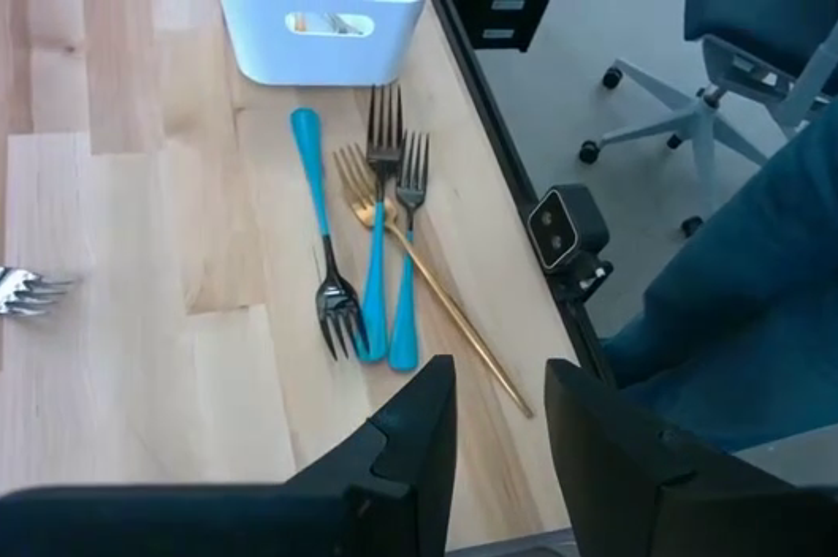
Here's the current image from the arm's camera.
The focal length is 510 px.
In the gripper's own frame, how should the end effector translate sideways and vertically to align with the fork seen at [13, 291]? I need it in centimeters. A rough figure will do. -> 25 cm left and 4 cm down
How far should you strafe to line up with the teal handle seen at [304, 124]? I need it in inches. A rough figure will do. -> 5 in left
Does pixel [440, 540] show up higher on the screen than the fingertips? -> no
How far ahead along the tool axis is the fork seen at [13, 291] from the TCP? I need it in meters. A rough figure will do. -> about 0.16 m
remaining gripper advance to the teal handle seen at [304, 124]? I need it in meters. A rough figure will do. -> about 0.29 m
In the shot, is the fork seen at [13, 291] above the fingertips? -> yes
